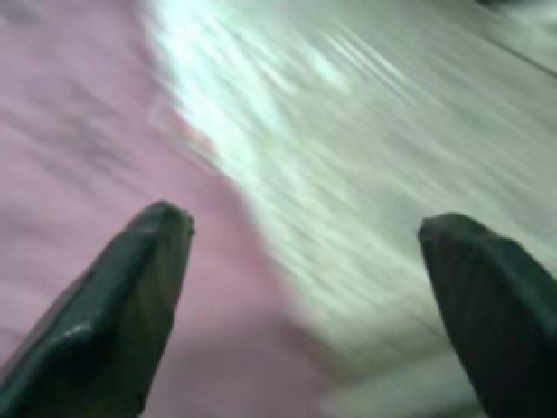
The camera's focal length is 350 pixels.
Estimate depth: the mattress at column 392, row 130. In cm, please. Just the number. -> 42.6
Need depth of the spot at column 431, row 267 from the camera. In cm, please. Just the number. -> 9.8
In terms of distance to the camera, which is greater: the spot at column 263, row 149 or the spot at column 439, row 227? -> spot at column 263, row 149
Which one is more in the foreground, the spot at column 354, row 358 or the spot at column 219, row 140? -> spot at column 354, row 358
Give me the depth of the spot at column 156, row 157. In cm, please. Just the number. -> 27.4
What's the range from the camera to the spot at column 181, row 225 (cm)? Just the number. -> 9.6
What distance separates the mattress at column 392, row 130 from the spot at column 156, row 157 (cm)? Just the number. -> 28.3
